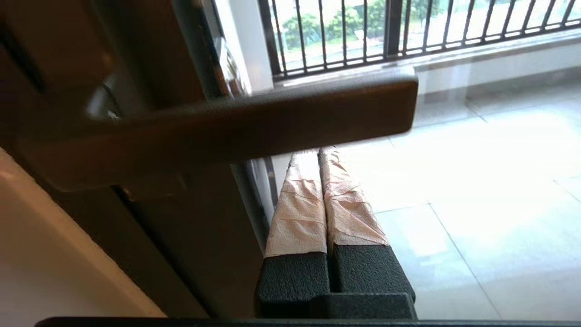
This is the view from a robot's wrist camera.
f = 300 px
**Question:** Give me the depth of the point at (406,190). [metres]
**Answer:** 1.468 metres.

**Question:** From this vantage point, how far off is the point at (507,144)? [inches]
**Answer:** 63.5 inches.

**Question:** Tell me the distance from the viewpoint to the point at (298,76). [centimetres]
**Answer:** 181.3 centimetres.

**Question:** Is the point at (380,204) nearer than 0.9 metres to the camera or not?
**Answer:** No.

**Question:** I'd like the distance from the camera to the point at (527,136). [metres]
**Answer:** 1.632 metres.

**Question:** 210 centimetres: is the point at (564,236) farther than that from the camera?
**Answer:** No.

